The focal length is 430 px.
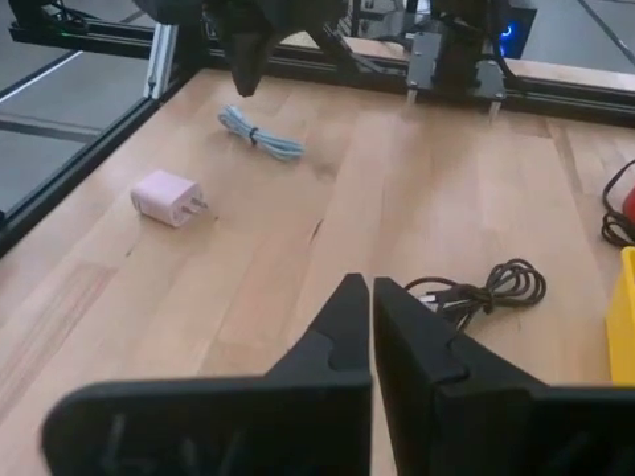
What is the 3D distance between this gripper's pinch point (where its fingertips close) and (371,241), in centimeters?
25.8

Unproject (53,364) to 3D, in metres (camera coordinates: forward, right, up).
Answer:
(0.273, -0.164, -0.079)

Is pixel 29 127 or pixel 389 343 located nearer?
pixel 389 343

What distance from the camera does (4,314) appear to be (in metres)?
0.299

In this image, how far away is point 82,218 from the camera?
373 mm

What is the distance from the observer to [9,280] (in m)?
0.321

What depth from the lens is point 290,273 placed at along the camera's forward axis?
0.335 m

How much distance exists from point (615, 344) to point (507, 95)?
37.2 cm

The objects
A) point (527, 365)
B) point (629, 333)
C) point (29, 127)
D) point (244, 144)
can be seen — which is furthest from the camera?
point (29, 127)

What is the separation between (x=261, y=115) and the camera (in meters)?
0.514

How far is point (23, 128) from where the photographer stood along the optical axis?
2.105 metres

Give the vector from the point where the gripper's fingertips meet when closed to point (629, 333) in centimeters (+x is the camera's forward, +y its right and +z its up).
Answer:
(14.4, 17.5, -4.0)

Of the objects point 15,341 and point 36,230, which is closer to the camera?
point 15,341

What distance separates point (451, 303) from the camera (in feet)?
0.946

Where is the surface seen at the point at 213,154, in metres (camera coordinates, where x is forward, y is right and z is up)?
(0.451, -0.107, 0.087)

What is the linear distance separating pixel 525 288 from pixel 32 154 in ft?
7.246

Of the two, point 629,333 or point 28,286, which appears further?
point 28,286

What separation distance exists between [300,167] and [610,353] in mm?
307

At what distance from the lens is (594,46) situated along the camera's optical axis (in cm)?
311.6

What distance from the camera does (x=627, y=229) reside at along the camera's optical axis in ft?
1.227

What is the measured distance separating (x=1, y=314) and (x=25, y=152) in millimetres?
2022

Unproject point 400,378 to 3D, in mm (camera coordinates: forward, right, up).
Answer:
(77, 15, -26)

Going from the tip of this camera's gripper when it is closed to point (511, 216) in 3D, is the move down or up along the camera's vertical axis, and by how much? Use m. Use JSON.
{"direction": "up", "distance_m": 0.039}

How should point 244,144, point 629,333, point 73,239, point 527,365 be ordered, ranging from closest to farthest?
point 629,333
point 527,365
point 73,239
point 244,144

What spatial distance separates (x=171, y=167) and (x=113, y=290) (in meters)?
0.158

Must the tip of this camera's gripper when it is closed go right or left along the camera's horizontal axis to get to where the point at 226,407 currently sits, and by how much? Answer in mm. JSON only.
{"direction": "left", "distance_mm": 23}

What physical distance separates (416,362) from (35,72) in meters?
3.149
